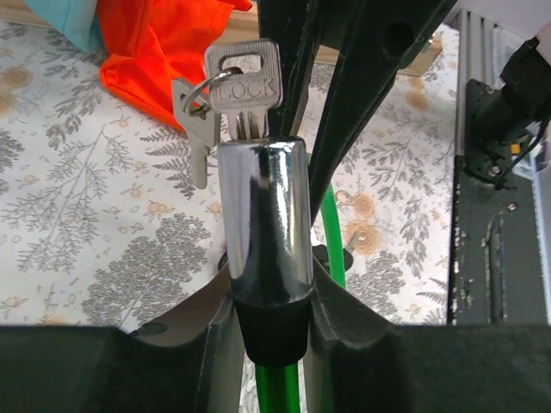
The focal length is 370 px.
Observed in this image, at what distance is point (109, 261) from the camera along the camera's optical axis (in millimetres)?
334

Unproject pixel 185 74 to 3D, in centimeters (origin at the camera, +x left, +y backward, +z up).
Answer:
(10.9, -45.3, 16.1)

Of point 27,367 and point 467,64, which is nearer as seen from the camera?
point 27,367

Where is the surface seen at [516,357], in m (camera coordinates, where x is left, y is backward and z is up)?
(-0.021, -0.032, -0.013)

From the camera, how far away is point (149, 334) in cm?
6.7

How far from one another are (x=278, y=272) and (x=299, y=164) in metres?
0.026

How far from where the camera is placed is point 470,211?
46.7cm

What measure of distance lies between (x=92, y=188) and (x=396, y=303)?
0.328 m

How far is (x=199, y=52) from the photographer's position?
469 mm

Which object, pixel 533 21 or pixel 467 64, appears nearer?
pixel 467 64

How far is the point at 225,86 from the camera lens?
3.54 inches

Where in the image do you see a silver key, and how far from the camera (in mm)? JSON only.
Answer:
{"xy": [242, 86], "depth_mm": 90}

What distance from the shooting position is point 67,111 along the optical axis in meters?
0.396

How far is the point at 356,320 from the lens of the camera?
0.079 m

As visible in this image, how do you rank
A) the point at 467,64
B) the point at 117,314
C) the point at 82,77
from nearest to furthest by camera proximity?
the point at 117,314 → the point at 82,77 → the point at 467,64

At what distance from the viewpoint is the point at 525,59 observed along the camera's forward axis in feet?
1.443

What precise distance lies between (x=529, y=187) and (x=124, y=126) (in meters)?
0.538
